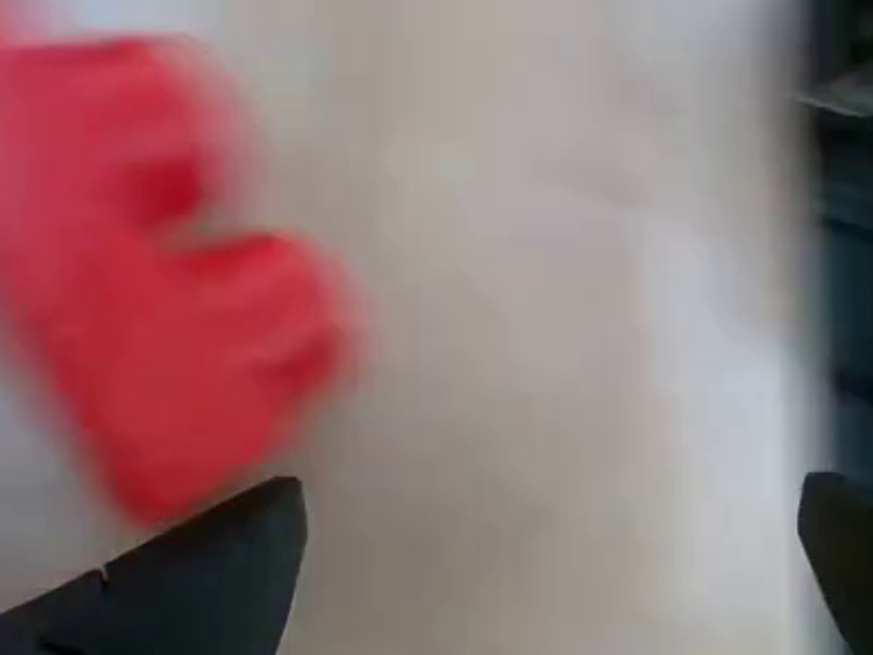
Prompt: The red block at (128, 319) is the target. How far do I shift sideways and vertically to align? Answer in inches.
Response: left: 2.2 inches, up: 1.2 inches

